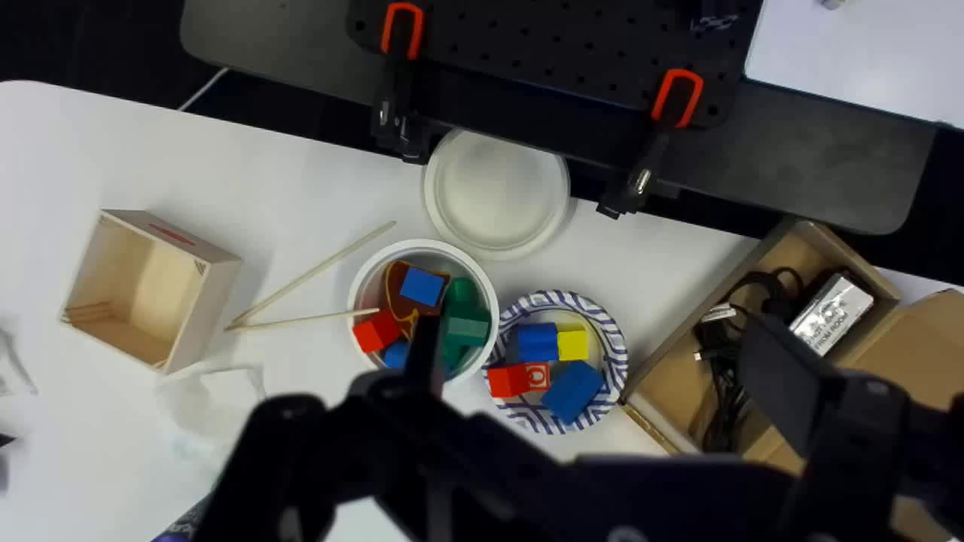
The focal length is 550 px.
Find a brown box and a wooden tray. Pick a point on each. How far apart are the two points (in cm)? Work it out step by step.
Brown box: pixel (678, 369), depth ≈ 59.2 cm
Wooden tray: pixel (151, 294), depth ≈ 64.5 cm
Gap across the image ≈ 60.1 cm
Depth gap = 64.5 − 59.2 = 5.3 cm
Total distance = √(gap across the image² + depth gap²) = √(60.1² + 5.3²) = 60.3 cm
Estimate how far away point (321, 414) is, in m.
0.107
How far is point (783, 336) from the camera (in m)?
0.141
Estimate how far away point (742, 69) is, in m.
0.420
